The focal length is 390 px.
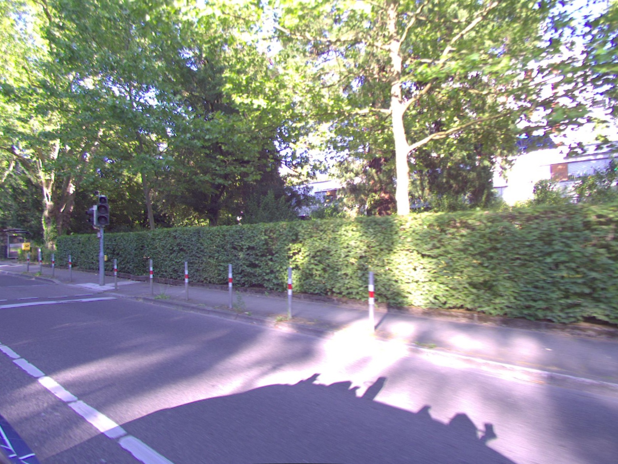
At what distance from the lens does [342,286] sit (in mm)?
8462

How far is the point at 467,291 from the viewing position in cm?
696

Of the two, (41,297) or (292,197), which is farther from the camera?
(292,197)

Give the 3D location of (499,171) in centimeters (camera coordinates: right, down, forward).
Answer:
(1193, -371, 2440)

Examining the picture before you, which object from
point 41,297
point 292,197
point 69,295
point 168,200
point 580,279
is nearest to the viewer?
point 580,279

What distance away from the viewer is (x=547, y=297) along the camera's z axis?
19.8 ft

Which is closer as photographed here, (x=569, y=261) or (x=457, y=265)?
(x=569, y=261)

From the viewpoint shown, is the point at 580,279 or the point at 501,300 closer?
the point at 580,279

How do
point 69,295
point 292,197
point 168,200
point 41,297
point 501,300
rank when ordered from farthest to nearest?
1. point 168,200
2. point 292,197
3. point 69,295
4. point 41,297
5. point 501,300

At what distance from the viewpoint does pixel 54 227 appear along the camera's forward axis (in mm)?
26633

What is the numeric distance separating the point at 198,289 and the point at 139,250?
439 cm

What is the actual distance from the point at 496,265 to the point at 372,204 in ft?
57.3

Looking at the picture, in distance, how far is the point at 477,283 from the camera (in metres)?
7.22

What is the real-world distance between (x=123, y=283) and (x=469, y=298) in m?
13.1

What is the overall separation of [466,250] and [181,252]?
32.6ft

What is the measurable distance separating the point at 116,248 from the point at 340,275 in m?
11.5

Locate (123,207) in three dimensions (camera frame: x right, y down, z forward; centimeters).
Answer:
(-1888, -243, 3875)

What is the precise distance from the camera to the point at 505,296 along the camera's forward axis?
21.4 feet

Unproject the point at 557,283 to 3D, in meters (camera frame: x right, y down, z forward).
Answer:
(3.78, 0.76, 5.93)

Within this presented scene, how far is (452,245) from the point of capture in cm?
693

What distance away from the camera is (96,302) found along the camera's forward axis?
34.2 ft

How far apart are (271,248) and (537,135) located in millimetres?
9137

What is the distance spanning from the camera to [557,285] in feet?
19.5
